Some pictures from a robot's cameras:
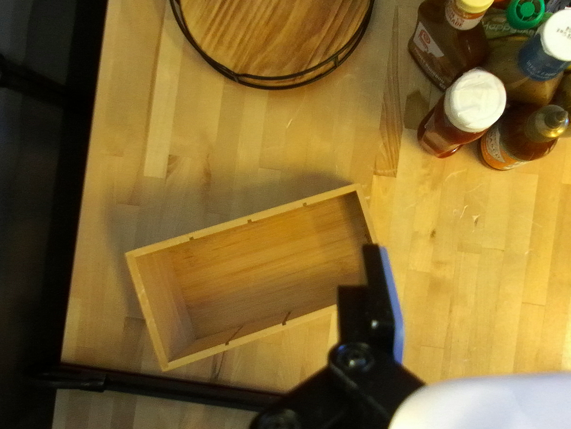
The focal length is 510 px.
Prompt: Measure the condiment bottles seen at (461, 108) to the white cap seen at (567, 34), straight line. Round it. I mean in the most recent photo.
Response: distance from the condiment bottles seen at (461, 108) to the white cap seen at (567, 34) is roughly 10 centimetres

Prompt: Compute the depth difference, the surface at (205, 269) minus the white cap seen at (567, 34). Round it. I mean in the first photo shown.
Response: The additional distance from the camera to the surface at (205, 269), beyond the white cap seen at (567, 34), is 23 centimetres.

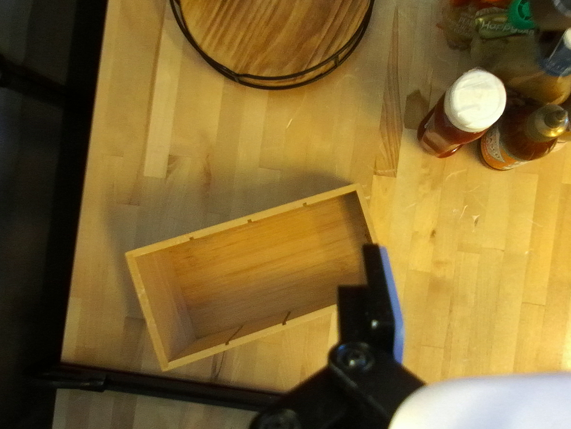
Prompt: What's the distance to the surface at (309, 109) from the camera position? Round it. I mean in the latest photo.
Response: Measured from the camera, the surface at (309, 109) is 62 centimetres away.

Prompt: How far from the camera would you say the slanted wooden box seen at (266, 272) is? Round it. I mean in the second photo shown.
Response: Along the camera's viewing axis, the slanted wooden box seen at (266, 272) is 61 centimetres out.

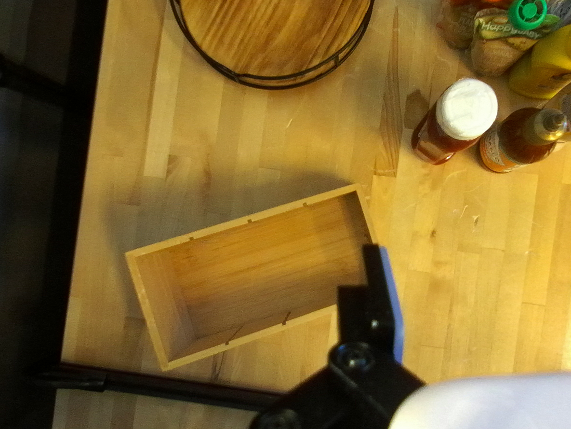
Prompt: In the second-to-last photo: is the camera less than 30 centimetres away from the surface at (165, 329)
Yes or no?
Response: no

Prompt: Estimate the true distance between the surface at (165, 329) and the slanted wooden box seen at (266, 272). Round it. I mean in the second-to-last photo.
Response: The actual distance between the surface at (165, 329) and the slanted wooden box seen at (266, 272) is close to 14 centimetres.

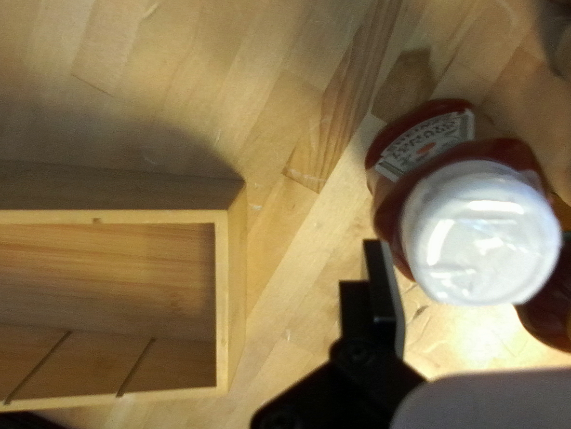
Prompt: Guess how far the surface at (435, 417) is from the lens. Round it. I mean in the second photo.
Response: The range from the camera to the surface at (435, 417) is 7 centimetres.

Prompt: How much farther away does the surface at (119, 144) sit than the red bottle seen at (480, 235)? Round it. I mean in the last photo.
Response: Relative to the red bottle seen at (480, 235), the surface at (119, 144) is further back by 16 centimetres.

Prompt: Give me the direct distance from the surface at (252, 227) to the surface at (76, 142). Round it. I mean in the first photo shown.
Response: In the real scene, the surface at (252, 227) and the surface at (76, 142) are separated by 40 centimetres, point to point.

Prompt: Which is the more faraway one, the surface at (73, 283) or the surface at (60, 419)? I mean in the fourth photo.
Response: Of the surface at (73, 283) and the surface at (60, 419), the more distant from the viewpoint is the surface at (60, 419).

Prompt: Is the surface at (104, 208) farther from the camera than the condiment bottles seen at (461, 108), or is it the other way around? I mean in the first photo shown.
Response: Given the surface at (104, 208) and the condiment bottles seen at (461, 108), the farther one from the lens is the surface at (104, 208).

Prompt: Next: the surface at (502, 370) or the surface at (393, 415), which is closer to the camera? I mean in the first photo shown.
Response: Out of the surface at (502, 370) and the surface at (393, 415), closest to the camera is the surface at (393, 415).

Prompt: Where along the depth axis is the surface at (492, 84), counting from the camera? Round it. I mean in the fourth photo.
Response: The surface at (492, 84) lies at roughly 29 centimetres from the camera.

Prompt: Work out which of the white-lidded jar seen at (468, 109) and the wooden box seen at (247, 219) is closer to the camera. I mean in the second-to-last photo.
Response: Comparing how far the white-lidded jar seen at (468, 109) and the wooden box seen at (247, 219) are from the camera, the nearer is the white-lidded jar.

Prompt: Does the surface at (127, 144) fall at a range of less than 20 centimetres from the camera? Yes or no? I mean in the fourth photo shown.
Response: no

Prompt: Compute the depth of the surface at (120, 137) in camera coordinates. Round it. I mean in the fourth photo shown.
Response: The range from the camera to the surface at (120, 137) is 33 centimetres.

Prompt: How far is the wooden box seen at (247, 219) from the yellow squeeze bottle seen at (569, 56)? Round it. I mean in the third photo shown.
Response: The distance from the wooden box seen at (247, 219) to the yellow squeeze bottle seen at (569, 56) is 36 centimetres.

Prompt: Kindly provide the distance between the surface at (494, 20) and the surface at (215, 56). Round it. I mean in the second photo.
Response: The surface at (215, 56) lies at a distance from the surface at (494, 20) of about 31 centimetres.

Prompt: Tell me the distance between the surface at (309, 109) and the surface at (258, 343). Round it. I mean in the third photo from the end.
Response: In the real scene, the surface at (309, 109) and the surface at (258, 343) are separated by 29 centimetres, point to point.

